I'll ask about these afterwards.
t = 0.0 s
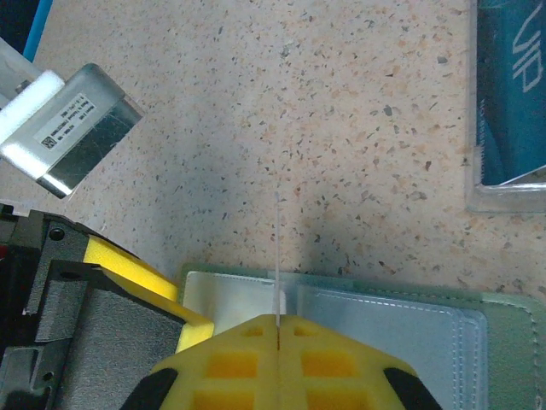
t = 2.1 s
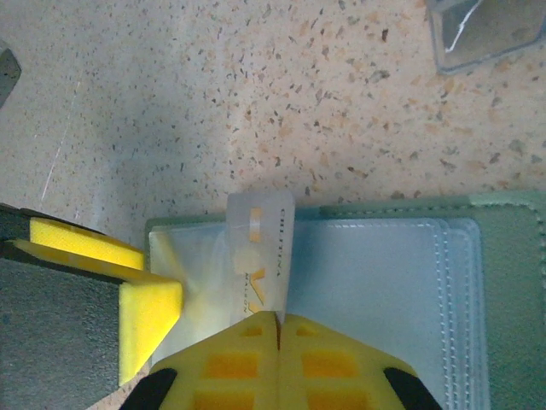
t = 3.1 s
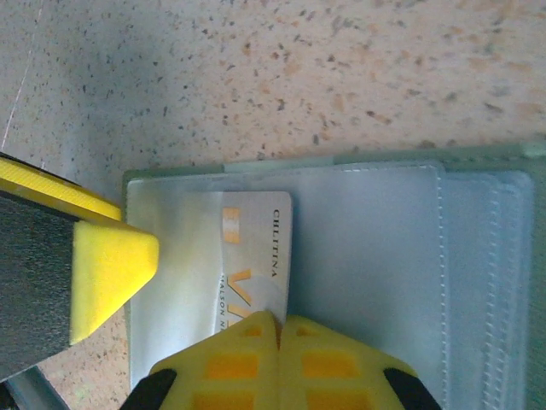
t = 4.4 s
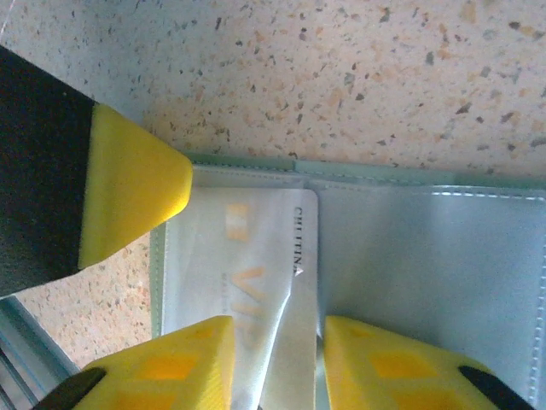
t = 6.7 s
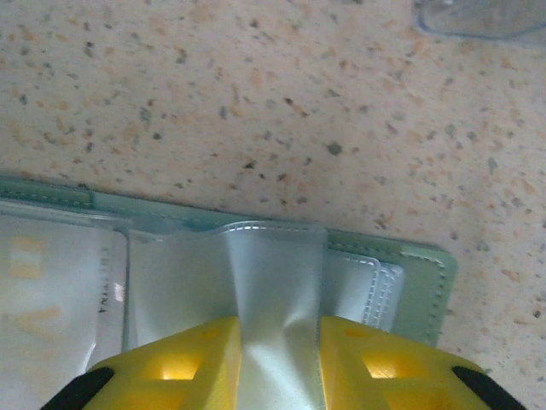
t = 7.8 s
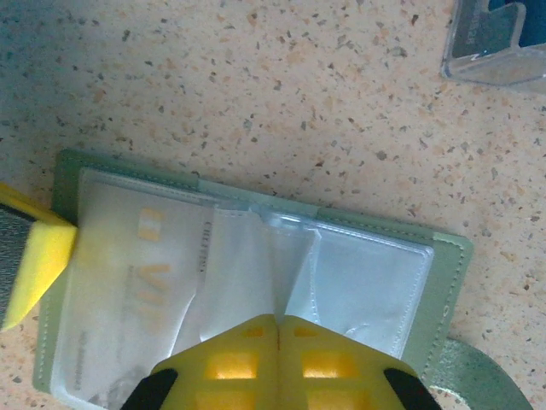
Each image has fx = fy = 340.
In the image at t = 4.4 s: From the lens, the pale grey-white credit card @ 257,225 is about 10 centimeters away.
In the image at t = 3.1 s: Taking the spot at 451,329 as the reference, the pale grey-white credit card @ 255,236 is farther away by 2 centimeters.
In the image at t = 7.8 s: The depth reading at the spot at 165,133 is 13 centimeters.
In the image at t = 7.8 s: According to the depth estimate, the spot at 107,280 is 13 centimeters from the camera.
